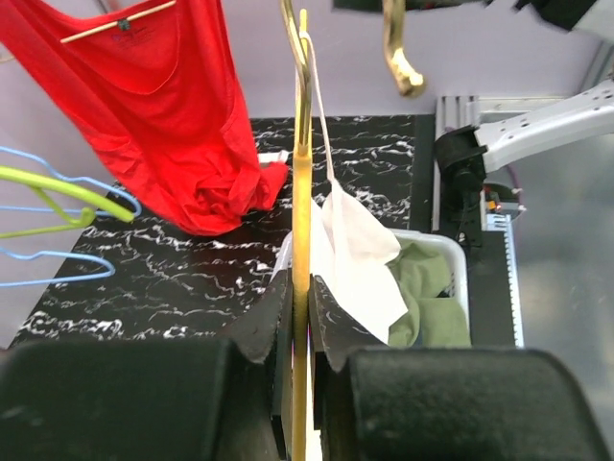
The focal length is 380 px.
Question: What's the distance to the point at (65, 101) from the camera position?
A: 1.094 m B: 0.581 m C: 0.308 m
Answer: B: 0.581 m

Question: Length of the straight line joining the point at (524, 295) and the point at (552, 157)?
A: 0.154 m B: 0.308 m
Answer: B: 0.308 m

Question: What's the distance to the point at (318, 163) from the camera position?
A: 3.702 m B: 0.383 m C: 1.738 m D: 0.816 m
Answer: D: 0.816 m

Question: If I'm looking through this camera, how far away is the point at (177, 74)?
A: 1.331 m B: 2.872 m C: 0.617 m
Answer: C: 0.617 m

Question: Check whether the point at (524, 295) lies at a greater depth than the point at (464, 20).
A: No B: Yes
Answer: A: No

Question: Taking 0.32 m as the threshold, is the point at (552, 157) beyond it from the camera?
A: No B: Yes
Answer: B: Yes

